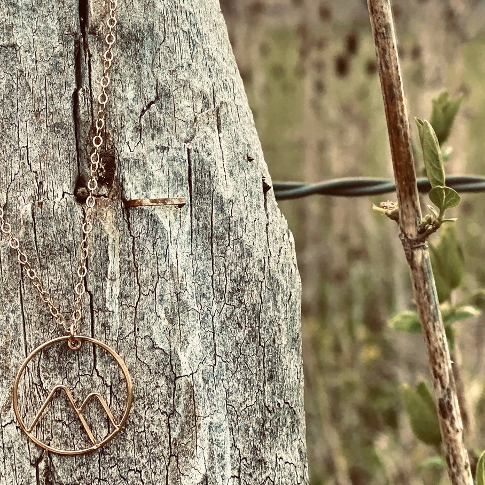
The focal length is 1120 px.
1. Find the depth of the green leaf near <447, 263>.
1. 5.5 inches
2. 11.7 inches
2.
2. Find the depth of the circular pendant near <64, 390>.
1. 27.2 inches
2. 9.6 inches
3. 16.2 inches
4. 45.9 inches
2.
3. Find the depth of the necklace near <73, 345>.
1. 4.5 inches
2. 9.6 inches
2.
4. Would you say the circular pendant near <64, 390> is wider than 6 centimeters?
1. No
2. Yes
1.
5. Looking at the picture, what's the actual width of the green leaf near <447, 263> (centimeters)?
0.9 centimeters
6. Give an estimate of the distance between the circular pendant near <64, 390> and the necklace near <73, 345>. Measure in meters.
0.010 meters
